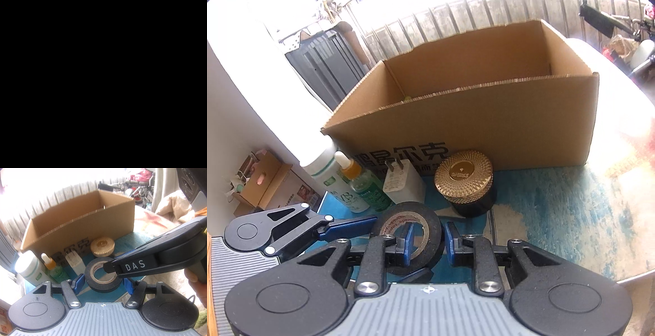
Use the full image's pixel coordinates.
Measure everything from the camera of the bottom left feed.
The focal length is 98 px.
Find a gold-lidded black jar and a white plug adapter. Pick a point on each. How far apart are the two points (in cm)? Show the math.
Gold-lidded black jar: at (102, 247), depth ~ 21.9 cm
White plug adapter: at (75, 263), depth ~ 19.8 cm
Offset in the image plane ~ 6.6 cm
Depth offset = 21.9 - 19.8 = 2.1 cm
Distance = sqrt(offset in the image plane**2 + depth offset**2) = sqrt(6.6**2 + 2.1**2) = 6.9 cm
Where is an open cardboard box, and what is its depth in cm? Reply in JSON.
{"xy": [80, 228], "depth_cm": 21.1}
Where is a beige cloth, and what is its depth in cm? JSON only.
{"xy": [174, 205], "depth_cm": 35.4}
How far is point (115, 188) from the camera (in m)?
1.029
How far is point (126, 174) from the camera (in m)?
1.375
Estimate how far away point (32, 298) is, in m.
0.055
